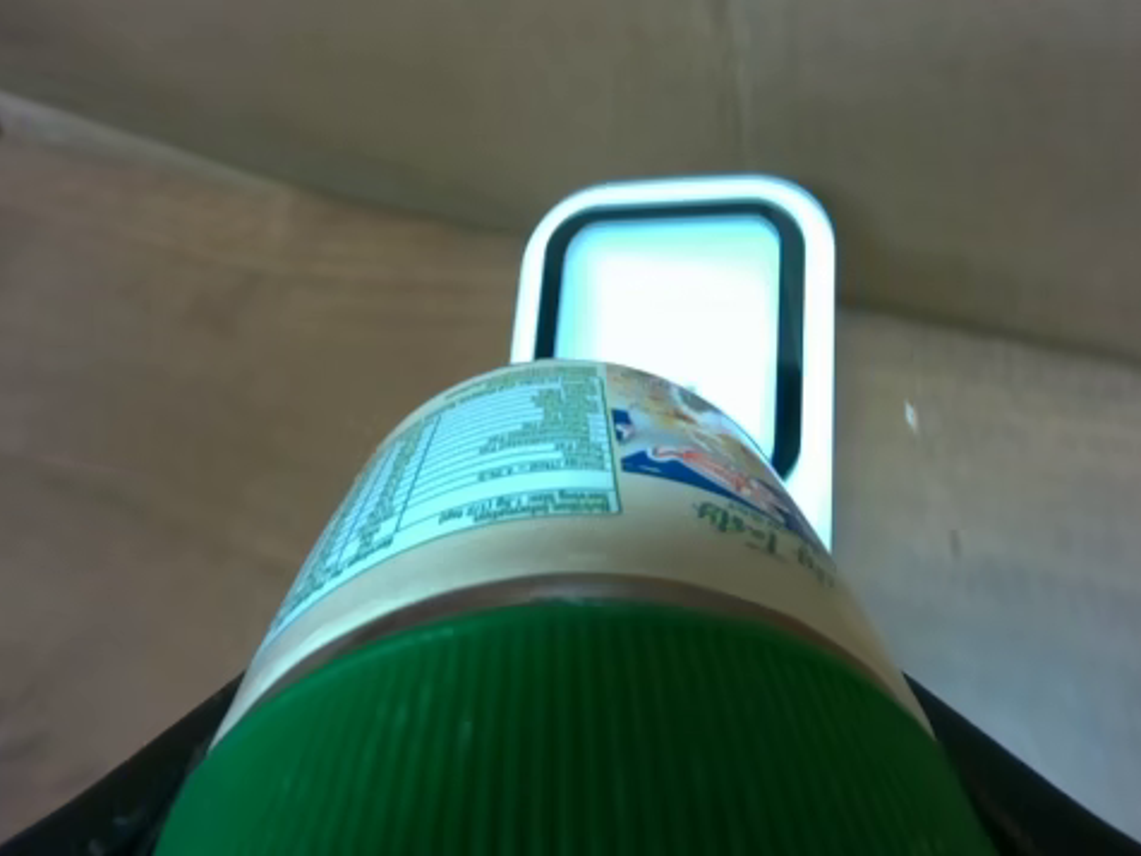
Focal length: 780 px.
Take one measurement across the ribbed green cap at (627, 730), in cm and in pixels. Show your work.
Physical size ≈ 5.7 cm
Opposite edges: (233, 730), (921, 730)
Size in the image = 921 − 233 = 688 px
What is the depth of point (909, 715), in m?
0.067
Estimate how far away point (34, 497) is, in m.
0.343
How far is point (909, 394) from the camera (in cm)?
27.0
